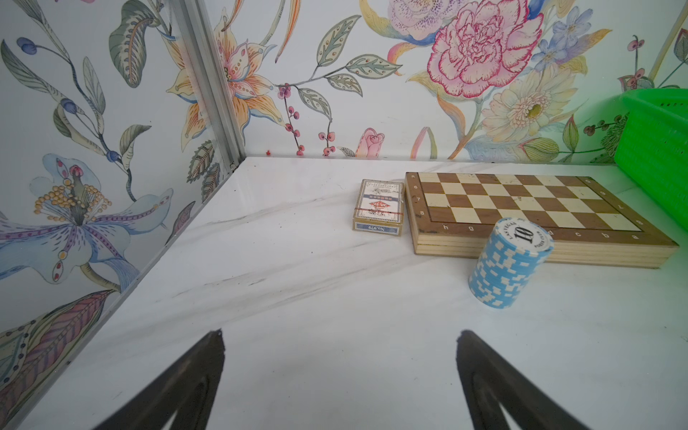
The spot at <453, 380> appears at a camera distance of 176mm.
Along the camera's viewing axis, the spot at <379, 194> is 322mm out.
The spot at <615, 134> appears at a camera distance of 419mm.
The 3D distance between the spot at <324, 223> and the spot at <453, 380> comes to 196mm.
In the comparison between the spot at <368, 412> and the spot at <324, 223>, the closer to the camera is the spot at <368, 412>.
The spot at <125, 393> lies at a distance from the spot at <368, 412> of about 176mm.
